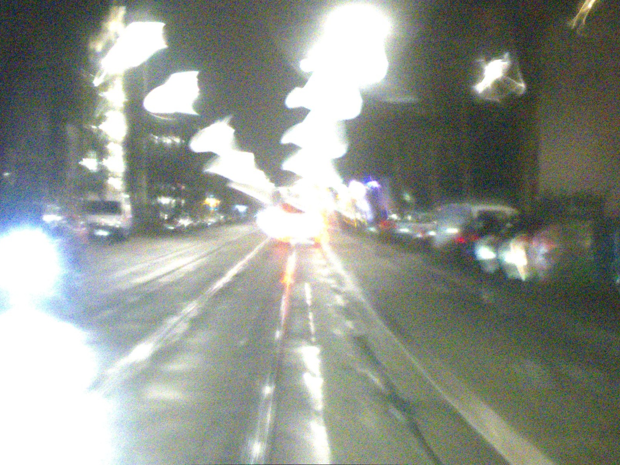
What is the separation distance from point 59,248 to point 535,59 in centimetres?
2438

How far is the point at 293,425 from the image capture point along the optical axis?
9275mm

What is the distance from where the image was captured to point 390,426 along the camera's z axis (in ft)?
30.8

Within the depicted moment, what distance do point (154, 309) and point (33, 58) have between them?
24.3 metres

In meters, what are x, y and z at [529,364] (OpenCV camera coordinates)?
(2.26, 1.34, 13.70)

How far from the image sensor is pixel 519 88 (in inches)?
1522

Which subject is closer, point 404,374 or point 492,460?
point 492,460

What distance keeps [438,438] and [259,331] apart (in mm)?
6907

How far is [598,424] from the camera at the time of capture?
9.64 meters

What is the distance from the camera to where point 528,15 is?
127 feet

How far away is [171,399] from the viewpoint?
1071 cm

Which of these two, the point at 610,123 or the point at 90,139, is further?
the point at 610,123

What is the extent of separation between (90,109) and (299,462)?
175ft

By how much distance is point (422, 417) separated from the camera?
9818mm

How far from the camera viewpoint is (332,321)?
18.0 meters

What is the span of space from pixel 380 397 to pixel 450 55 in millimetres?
28318

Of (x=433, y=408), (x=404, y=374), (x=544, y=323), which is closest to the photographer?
(x=433, y=408)

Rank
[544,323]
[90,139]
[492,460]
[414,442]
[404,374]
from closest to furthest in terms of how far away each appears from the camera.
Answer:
[492,460] < [414,442] < [404,374] < [544,323] < [90,139]

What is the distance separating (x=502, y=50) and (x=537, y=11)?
150cm

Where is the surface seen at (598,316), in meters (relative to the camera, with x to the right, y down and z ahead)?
(4.02, 1.16, 18.56)

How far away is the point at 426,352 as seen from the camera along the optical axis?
46.3 feet

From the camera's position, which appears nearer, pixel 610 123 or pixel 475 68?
pixel 475 68

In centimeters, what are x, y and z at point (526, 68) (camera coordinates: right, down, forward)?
(681, -513, 4192)
